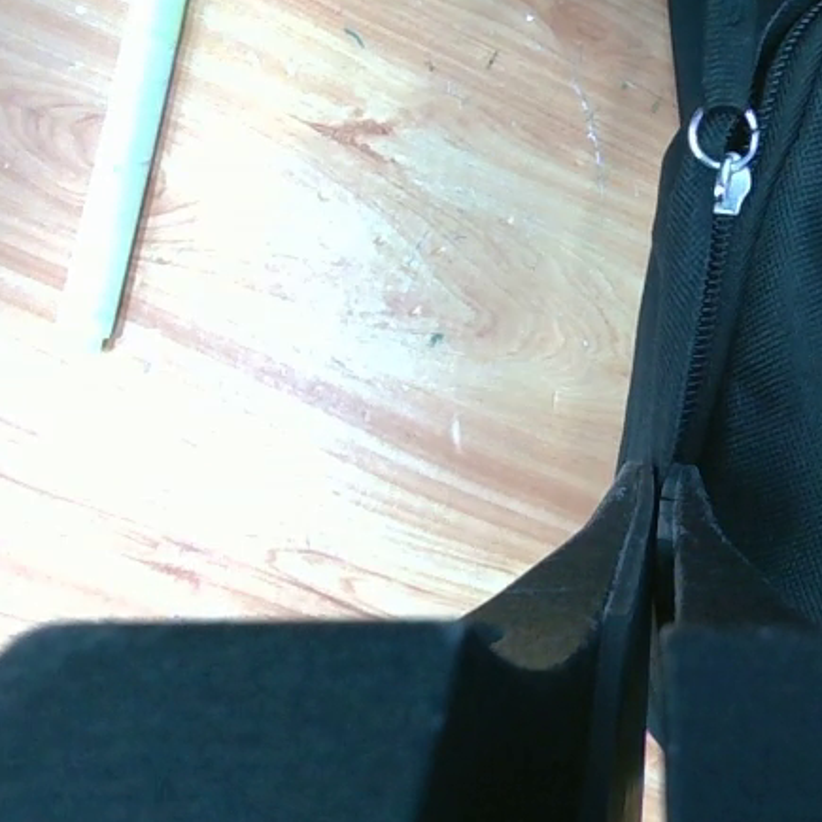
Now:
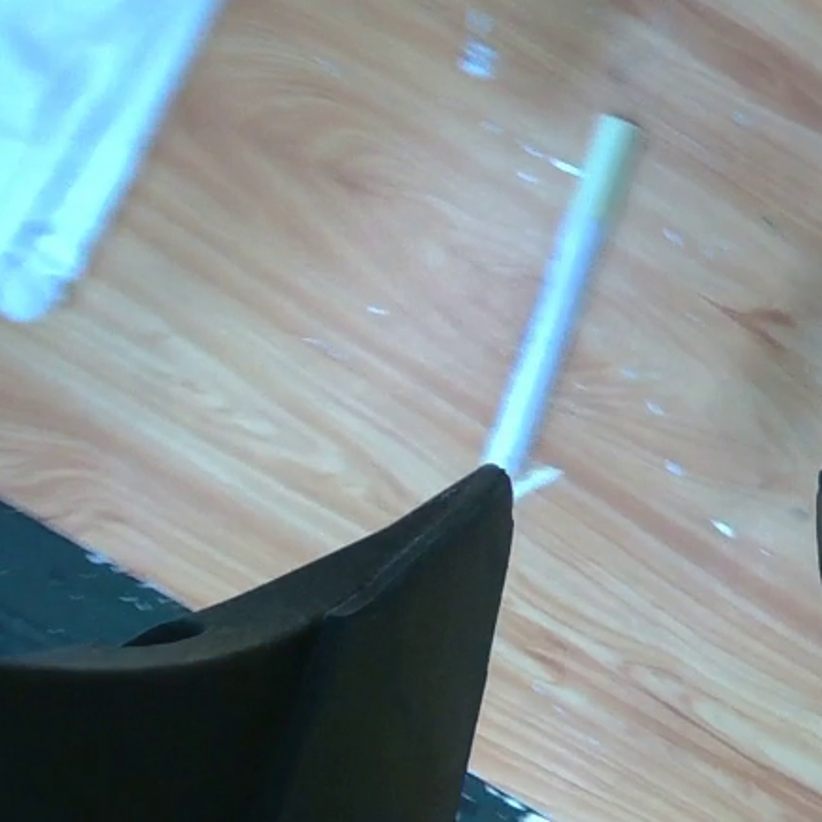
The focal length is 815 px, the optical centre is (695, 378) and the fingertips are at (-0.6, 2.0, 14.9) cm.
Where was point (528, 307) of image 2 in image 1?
[93, 147]
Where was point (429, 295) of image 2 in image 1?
out of view
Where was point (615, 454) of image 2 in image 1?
[219, 302]
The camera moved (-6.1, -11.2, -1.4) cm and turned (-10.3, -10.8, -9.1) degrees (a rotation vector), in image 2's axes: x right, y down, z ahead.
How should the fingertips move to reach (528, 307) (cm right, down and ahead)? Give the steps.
In image 1: (93, 147)
Lens distortion: small
Without the rotation = (93, 147) rotated by (10.3, 10.8, 9.1) degrees = (321, -66)
Shift in y = -66 - 307 = -373 px
Pixels from centre = -66 - 378 = -444 px
Depth = (focal length · move down - pixels from centre · move ahead) / shift = (815 · (-11.2) - (-444) · (-1.4)) / (-373) = (-9128 - 621.6) / (-373) = -9749.6 / (-373) = 26.1 cm
Right of the camera = (x - centre x) · depth / focal length = (528 - 695) · 26.1 / 815 = -5.3 cm
Down from the camera = (y - centre y) · depth / focal length = (307 - 378) · 26.1 / 815 = -2.3 cm
Offset = (right, down, depth) - fingertips = (-5.3, -2.3, 26.1) - (-0.6, 2.0, 14.9) = (-4.7, -4.3, 11.2) cm
Would closing now pinch that exact spot? no
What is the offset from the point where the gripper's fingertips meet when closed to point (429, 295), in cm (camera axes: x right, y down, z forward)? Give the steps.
In image 1: out of view, so can't triangulate
Estimated depth ≈ 26.1 cm
Right of the camera = (x - centre x) · depth / focal length = (429 - 695) · 26.1 / 815 = -8.5 cm
Down from the camera = (y - centre y) · depth / focal length = (295 - 378) · 26.1 / 815 = -2.7 cm
Offset = (right, down, depth) - fingertips = (-8.5, -2.7, 26.1) - (-0.6, 2.0, 14.9) = (-7.9, -4.7, 11.2) cm
Would closing now pinch that exact spot? no
